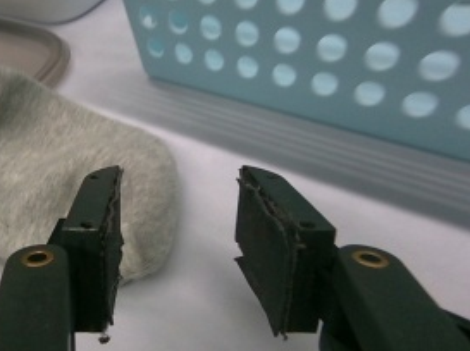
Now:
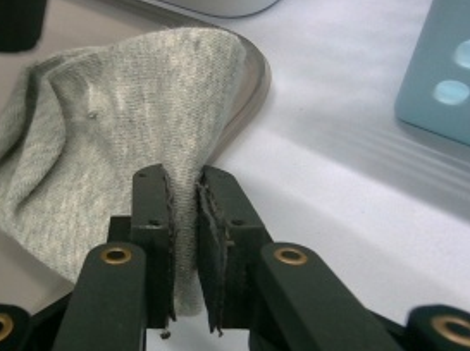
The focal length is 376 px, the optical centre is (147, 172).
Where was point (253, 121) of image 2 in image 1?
[54, 90]
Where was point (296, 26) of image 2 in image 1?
[99, 25]
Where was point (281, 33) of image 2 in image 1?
[88, 31]
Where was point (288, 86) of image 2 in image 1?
[83, 65]
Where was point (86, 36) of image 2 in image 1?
out of view
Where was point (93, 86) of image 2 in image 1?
out of view
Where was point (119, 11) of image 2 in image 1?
out of view
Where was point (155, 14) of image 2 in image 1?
out of view
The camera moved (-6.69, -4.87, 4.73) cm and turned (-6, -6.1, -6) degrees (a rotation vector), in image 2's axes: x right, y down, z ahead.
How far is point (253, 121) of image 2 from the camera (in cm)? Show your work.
In image 1: (54, 90)
Lens distortion: small
Corrected for the turn = (54, 90) rotated by (6, 6.1, 6) degrees = (105, 42)
Parallax in x = 105 - 253 = -148 px
Pixels from centre = 105 - 147 = -42 px
Depth = (focal length × move right - pixels from centre × move ahead) / parallax = (376 × (-6.69) - (-42) × 4.73) / (-148) = (-2515.44 - (-198.66)) / (-148) = -2316.78 / (-148) = 15.7 cm
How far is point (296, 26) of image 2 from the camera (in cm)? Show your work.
In image 1: (99, 25)
Lens distortion: small
Corrected for the turn = (99, 25) rotated by (6, 6.1, 6) degrees = (156, -24)
Parallax in x = 156 - 296 = -140 px
Pixels from centre = 156 - 147 = 9 px
Depth = (focal length × move right - pixels from centre × move ahead) / parallax = (376 × (-6.69) - 9 × 4.73) / (-140) = (-2515.44 - 42.57) / (-140) = -2558.01 / (-140) = 18.3 cm
